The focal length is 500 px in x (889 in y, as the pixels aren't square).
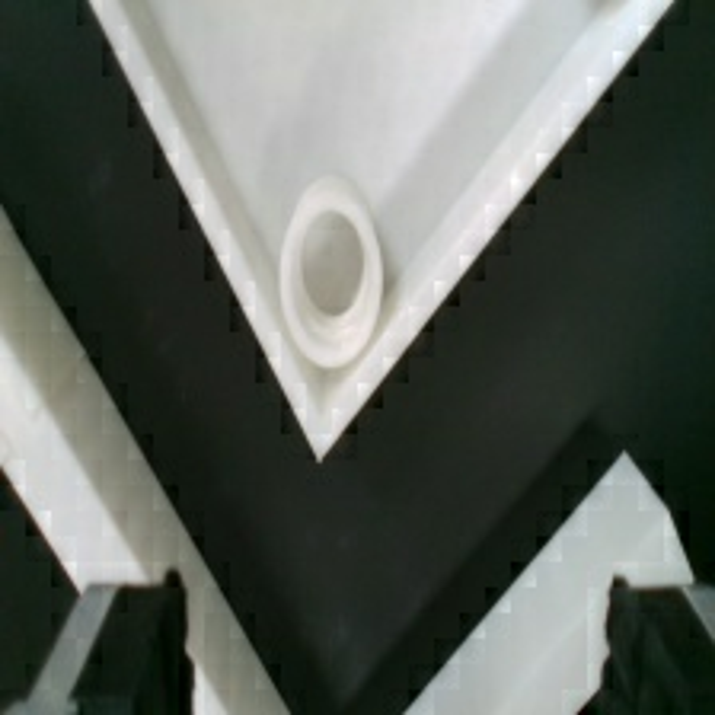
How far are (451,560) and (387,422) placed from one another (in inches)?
1.68

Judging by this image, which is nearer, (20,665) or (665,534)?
(665,534)

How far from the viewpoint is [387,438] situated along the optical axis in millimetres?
195

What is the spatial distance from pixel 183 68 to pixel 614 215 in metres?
0.155

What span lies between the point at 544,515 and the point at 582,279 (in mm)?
55

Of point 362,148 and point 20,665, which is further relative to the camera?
point 20,665

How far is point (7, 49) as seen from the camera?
168mm

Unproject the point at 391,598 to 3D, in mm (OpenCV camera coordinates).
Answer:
(12, 57, 207)

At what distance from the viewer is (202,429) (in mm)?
192

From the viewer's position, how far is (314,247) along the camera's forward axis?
0.571 feet

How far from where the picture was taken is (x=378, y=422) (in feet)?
0.636

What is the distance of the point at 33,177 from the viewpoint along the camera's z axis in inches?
6.87

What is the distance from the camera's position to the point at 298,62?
0.172 m

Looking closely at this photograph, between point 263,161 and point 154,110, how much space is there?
0.043 metres

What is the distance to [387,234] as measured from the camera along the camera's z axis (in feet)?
0.594

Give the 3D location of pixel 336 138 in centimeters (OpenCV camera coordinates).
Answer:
(-0.9, -4.2, 17.6)

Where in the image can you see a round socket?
(330, 266)

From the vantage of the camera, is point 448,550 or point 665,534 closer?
point 665,534
